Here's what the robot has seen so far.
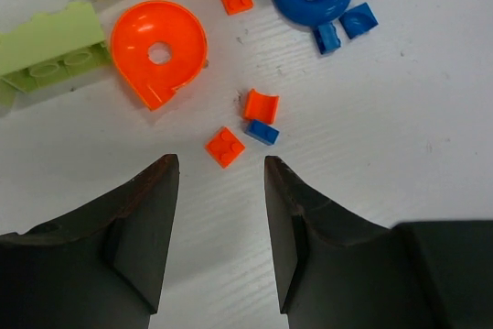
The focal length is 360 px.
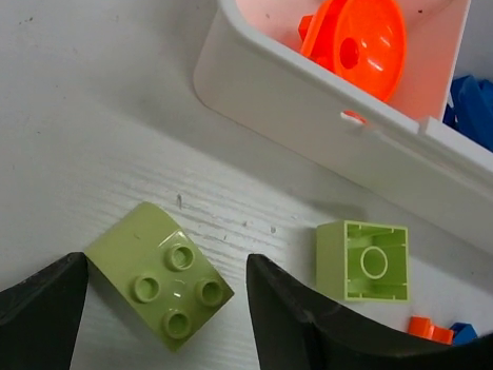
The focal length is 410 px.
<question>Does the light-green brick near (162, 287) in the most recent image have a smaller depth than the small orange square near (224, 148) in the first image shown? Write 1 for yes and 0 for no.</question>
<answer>1</answer>
